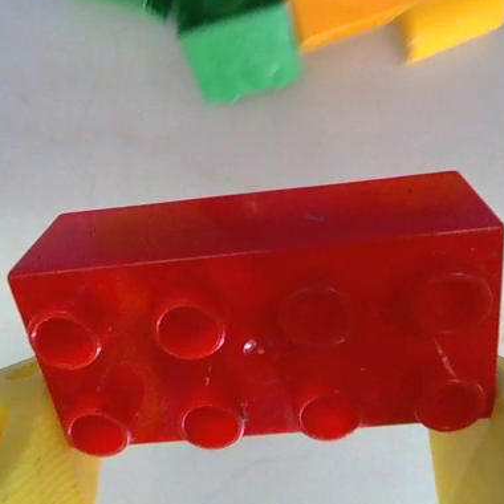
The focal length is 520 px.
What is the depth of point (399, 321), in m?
0.071
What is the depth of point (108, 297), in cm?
7.0
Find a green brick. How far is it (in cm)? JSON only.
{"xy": [234, 16], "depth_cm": 14.4}
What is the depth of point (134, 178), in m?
0.182
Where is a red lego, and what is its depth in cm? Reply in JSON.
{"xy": [320, 311], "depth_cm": 7.0}
